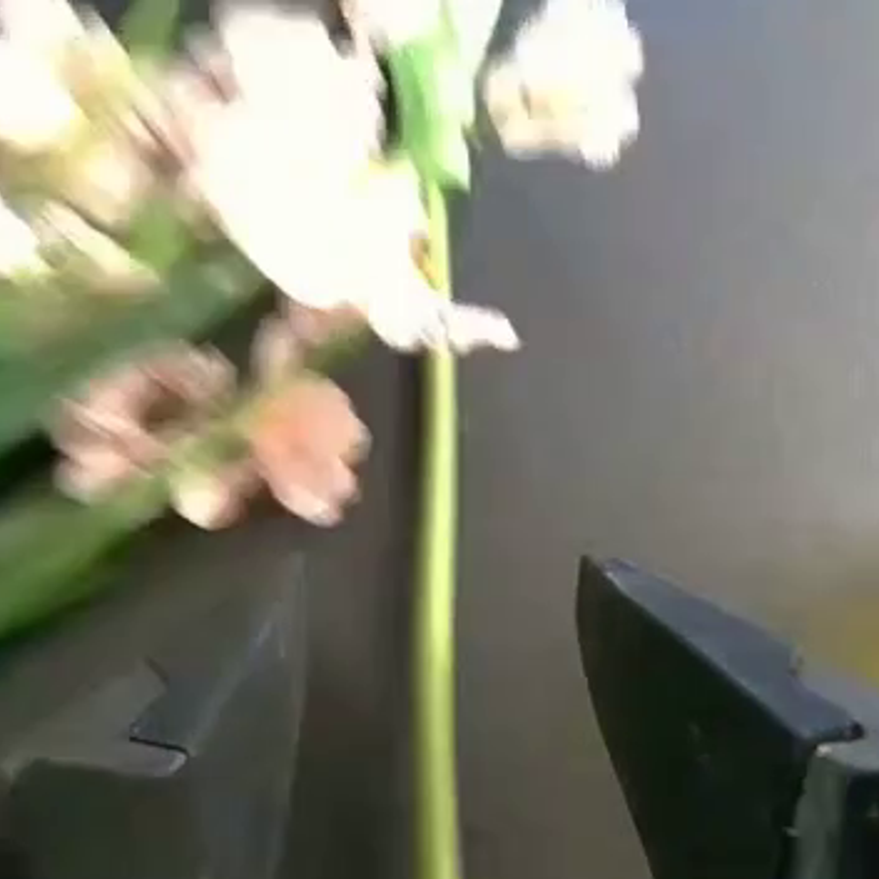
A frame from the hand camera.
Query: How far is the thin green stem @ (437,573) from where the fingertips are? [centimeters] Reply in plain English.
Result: The straight-line distance between the gripper tips and the thin green stem @ (437,573) is 1.9 cm.
